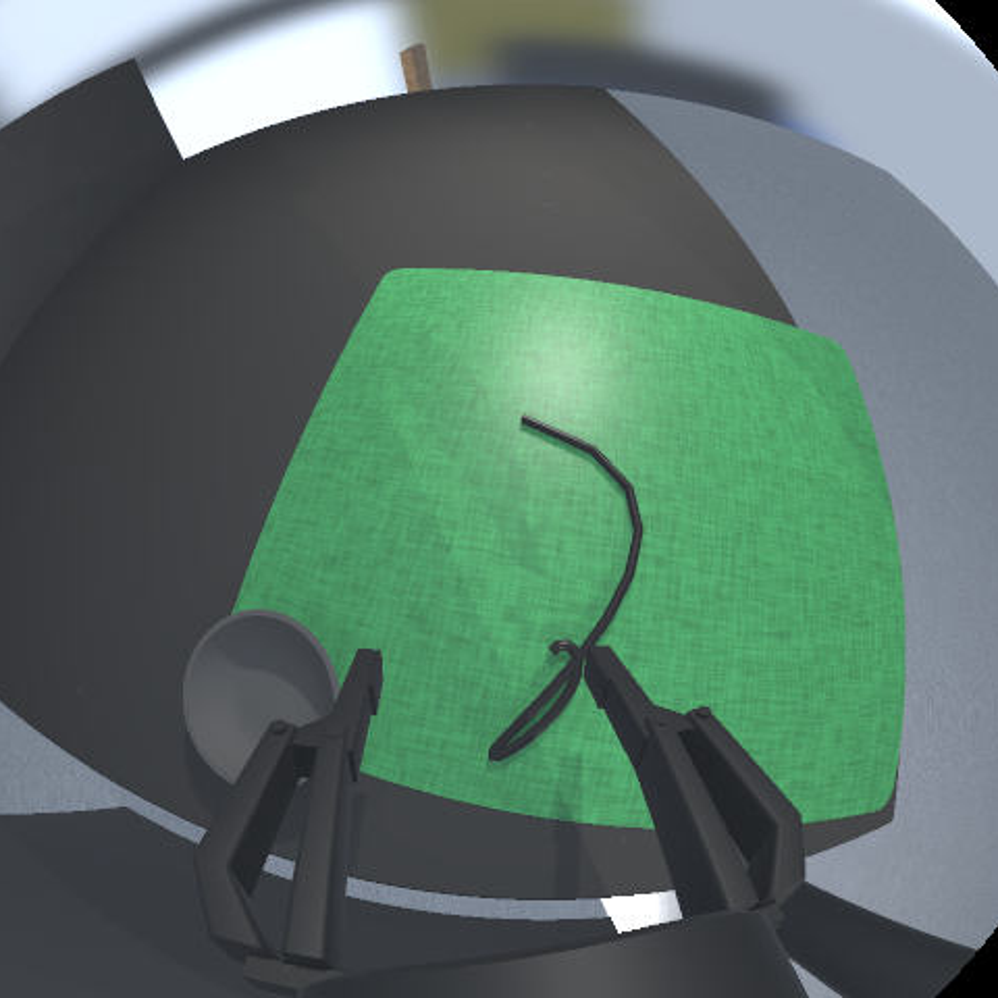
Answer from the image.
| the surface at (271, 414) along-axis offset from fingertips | 5 inches |
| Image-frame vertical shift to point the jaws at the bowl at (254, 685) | down |
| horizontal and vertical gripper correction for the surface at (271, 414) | left: 5 inches and up: 3 inches |
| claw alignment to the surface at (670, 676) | right: 3 inches and down: 1 inch |
